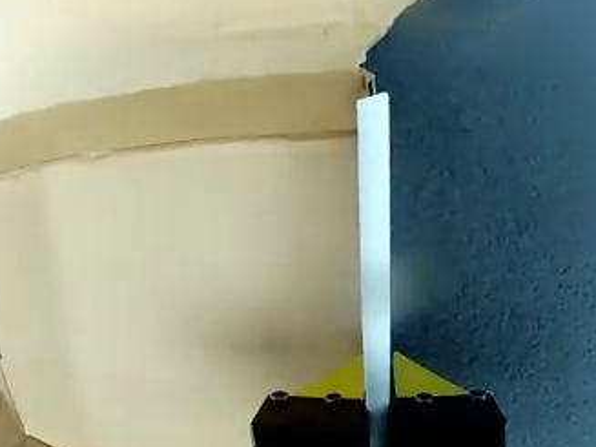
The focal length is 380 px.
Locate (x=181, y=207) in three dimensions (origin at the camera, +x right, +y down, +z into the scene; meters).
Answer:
(-0.036, -0.005, 0.115)

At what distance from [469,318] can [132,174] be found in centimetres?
11.4

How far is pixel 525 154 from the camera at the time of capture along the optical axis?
0.303 ft

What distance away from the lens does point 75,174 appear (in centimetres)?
12.4

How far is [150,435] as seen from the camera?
12.9 cm

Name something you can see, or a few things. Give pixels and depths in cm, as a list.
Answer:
- box floor (163,298): 12.0 cm

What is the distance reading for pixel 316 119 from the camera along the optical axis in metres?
0.105

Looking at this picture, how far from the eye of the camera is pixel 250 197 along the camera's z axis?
0.364 feet

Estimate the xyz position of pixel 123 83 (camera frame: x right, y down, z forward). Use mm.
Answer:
(-63, -47, 118)

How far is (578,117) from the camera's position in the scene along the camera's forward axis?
0.286 feet

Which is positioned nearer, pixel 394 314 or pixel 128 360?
pixel 394 314

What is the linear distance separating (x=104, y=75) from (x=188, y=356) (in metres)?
0.101

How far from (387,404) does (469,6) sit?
4.35 inches

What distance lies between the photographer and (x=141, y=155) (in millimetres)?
117

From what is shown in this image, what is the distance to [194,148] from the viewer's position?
11.4 centimetres

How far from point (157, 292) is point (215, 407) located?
0.141ft

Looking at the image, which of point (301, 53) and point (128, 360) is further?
point (128, 360)
